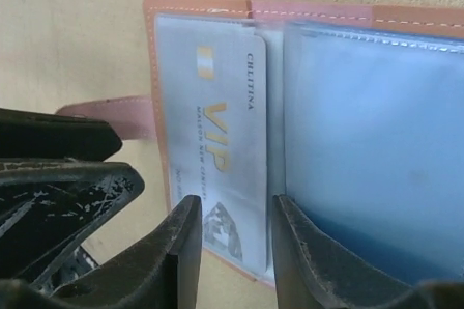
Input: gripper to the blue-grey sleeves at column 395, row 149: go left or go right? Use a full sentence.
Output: From the hand's current position, the blue-grey sleeves at column 395, row 149 is to the right.
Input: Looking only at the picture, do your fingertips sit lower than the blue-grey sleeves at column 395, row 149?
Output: Yes.
